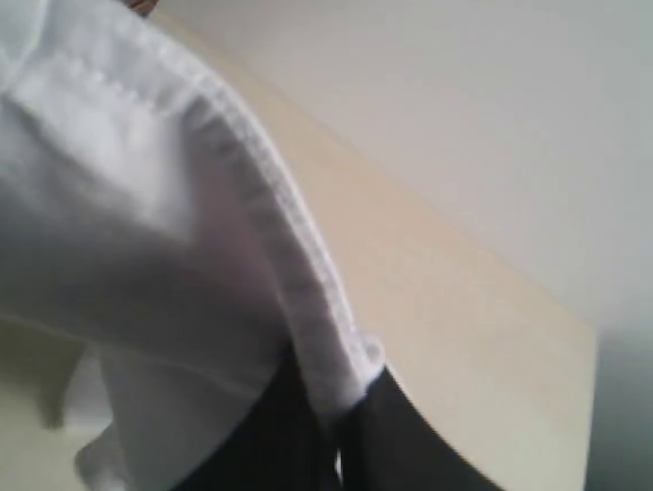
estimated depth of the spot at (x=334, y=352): 9.9cm.
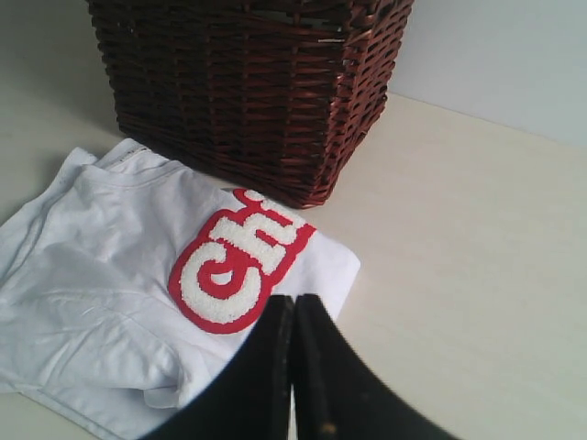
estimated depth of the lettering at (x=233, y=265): 37.7cm.
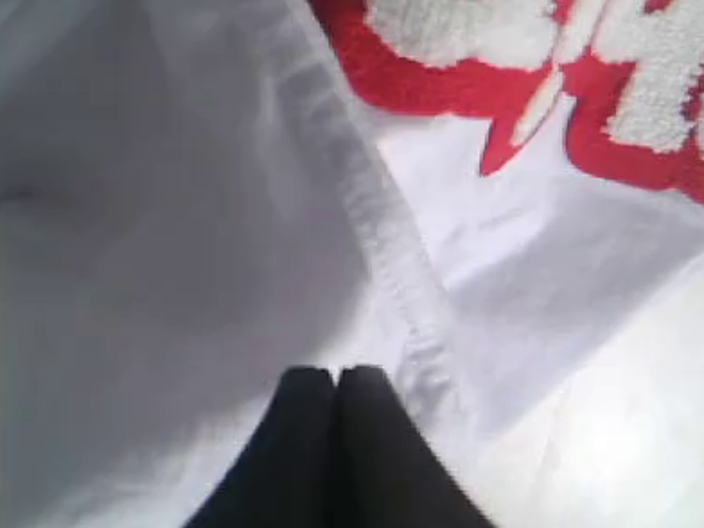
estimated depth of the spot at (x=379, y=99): 16.6cm.
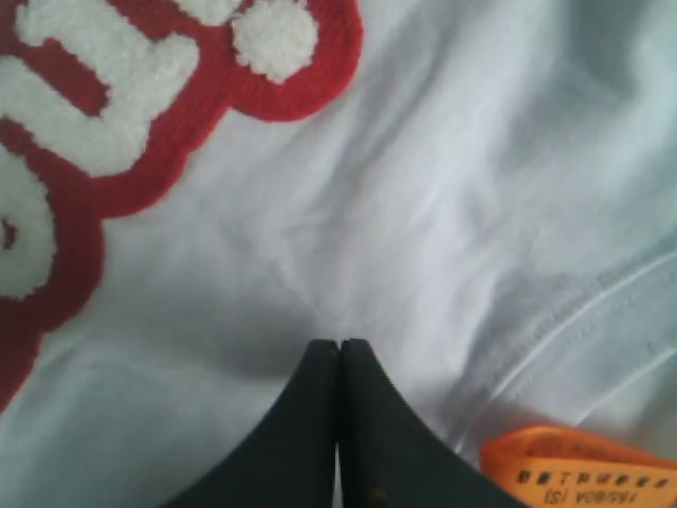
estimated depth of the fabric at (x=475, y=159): 12.0cm.
